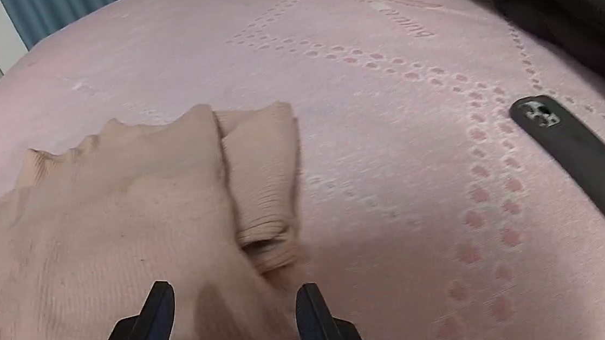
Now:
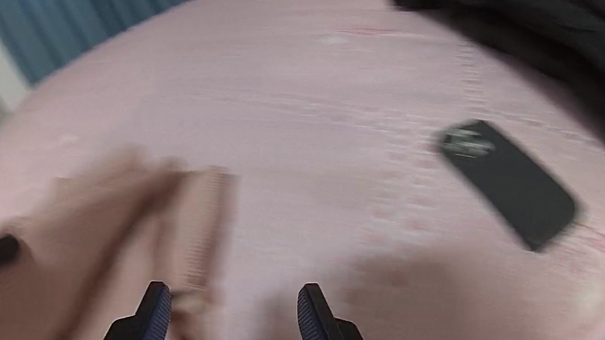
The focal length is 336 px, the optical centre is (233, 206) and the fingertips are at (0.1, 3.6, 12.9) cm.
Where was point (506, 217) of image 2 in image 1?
[587, 189]
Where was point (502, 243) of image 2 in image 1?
[588, 212]
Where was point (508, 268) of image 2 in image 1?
[597, 235]
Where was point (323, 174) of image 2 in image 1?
[411, 126]
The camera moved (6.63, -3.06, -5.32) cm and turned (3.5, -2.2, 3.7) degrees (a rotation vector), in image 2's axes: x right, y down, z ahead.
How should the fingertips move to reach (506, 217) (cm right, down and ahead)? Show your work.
In image 1: (587, 189)
Lens distortion: too large to triangulate
Depth ≈ 18.4 cm
Right of the camera ≈ 19.9 cm
Down from the camera ≈ 0.8 cm
From the fingertips = (right, down, depth) − fingertips = (19.9, 0.8, 18.4) − (0.1, 3.6, 12.9) = (19.8, -2.8, 5.5) cm
Would the fingertips close on that exact spot? no
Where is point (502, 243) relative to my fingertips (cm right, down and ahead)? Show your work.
In image 1: (588, 212)
Lens distortion: too large to triangulate
Depth ≈ 17.4 cm
Right of the camera ≈ 18.5 cm
Down from the camera ≈ 2.6 cm
From the fingertips = (right, down, depth) − fingertips = (18.5, 2.6, 17.4) − (0.1, 3.6, 12.9) = (18.4, -1.0, 4.5) cm
Would the fingertips close on that exact spot? no
